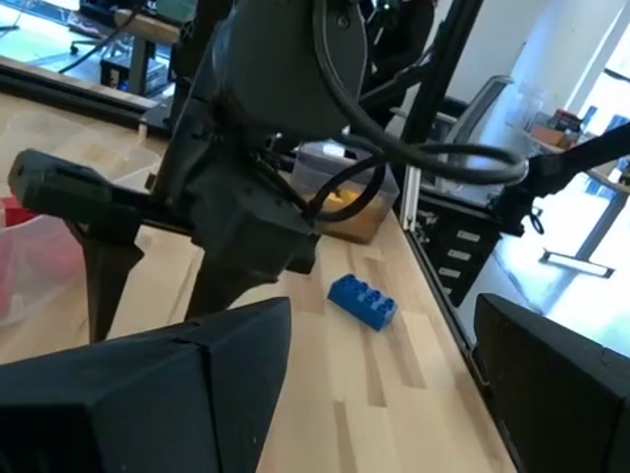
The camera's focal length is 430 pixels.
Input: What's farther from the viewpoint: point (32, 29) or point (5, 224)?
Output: Point (32, 29)
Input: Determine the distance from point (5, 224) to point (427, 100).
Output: 0.583 meters
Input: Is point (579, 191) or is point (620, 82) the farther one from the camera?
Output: Point (620, 82)
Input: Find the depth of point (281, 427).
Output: 0.288 meters
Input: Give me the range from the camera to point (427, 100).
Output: 0.686 meters
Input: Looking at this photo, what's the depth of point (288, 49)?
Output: 0.178 meters
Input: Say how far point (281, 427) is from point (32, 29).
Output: 4.942 meters
